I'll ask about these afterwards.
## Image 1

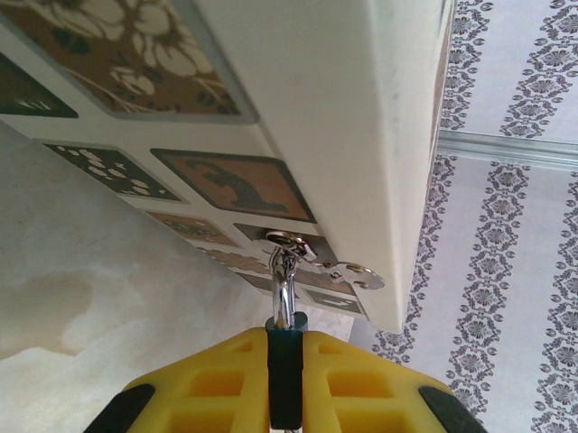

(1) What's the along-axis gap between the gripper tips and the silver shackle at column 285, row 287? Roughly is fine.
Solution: 6 mm
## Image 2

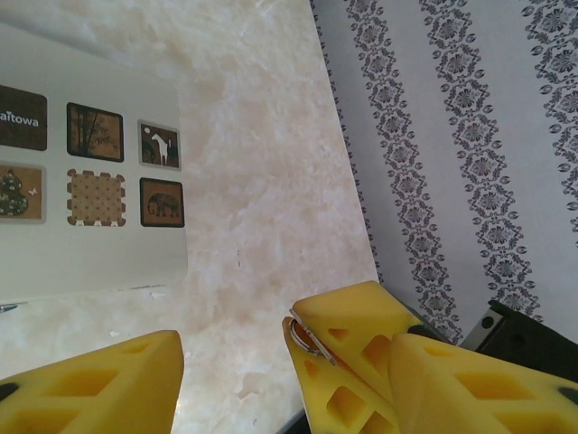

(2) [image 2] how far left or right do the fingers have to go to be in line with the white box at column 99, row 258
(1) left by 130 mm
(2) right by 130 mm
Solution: 1
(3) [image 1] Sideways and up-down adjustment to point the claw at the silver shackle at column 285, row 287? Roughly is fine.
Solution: left by 0 mm, up by 16 mm
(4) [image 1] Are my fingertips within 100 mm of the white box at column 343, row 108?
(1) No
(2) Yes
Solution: 2
